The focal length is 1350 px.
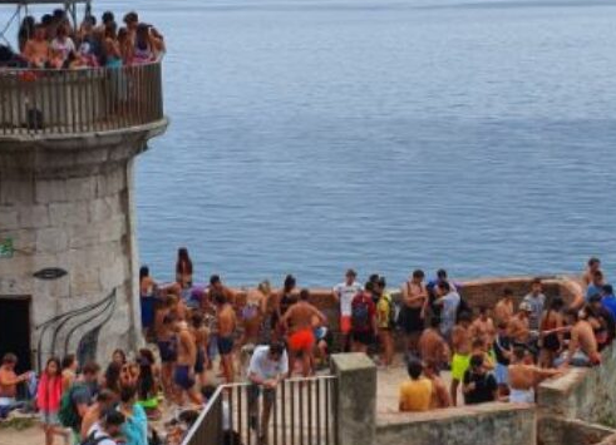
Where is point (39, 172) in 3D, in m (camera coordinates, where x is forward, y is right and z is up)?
(17.53, -3.50, 0.65)

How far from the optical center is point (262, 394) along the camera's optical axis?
50.1 feet

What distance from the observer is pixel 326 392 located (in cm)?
1574

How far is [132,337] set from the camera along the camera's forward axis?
19128 mm

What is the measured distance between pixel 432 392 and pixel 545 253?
118ft

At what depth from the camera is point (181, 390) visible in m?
17.9

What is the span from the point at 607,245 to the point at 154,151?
32.8 metres

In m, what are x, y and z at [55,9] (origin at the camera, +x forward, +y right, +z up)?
(18.05, -3.37, 2.85)

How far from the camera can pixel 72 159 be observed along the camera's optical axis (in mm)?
17535

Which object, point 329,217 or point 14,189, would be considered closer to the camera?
point 14,189

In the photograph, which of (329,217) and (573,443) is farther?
(329,217)

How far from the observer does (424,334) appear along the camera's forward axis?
62.9 feet

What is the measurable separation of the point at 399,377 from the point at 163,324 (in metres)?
3.85

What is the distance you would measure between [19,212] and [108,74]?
218 centimetres

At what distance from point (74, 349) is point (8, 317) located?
1097 mm

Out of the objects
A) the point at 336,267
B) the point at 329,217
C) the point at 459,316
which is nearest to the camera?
the point at 459,316

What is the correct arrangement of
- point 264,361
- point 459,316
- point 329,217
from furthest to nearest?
point 329,217, point 459,316, point 264,361

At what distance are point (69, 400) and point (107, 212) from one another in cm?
394

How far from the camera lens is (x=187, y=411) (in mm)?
16055

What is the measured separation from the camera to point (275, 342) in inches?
674

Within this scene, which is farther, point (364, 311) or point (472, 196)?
point (472, 196)

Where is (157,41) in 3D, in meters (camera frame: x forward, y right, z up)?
(18.62, -2.07, 2.49)

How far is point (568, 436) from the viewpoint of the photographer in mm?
17478
